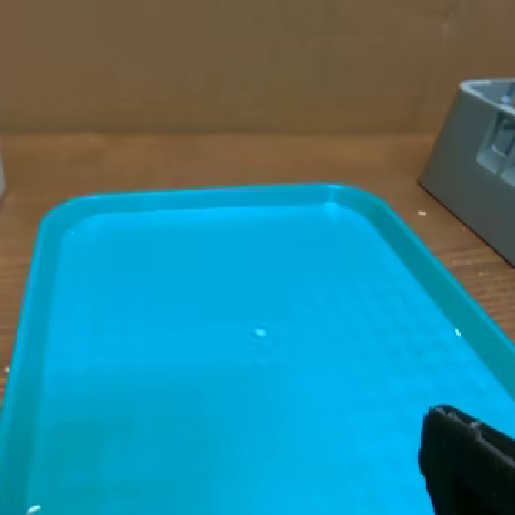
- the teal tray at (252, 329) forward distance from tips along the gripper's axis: 19 cm
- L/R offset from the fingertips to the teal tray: right: 3 cm
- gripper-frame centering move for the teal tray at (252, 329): right: 3 cm, down: 11 cm
